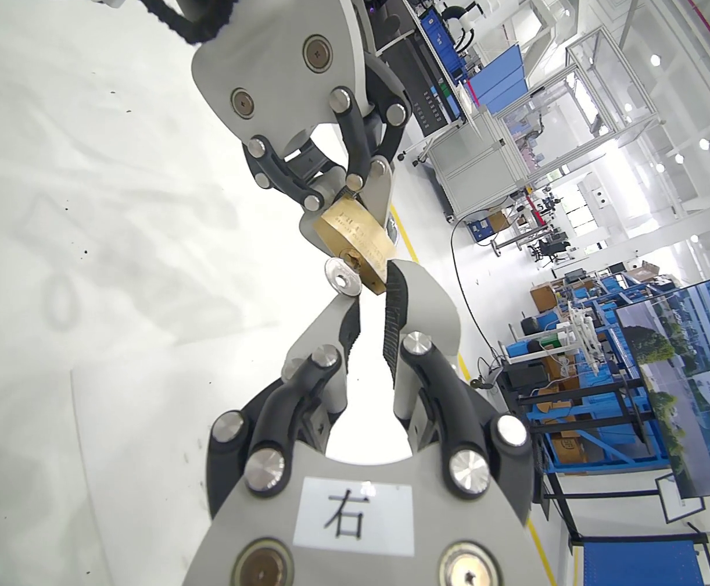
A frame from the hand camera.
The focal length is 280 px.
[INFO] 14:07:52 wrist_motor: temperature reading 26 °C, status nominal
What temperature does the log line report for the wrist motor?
26 °C
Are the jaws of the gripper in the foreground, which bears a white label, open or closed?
The jaws of the foreground gripper are partly open.
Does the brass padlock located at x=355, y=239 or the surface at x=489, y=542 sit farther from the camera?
The brass padlock located at x=355, y=239.
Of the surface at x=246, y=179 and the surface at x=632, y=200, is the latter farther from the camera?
Yes.
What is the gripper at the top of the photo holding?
A brass padlock.
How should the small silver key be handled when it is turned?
Grip its flat head and turn gently.
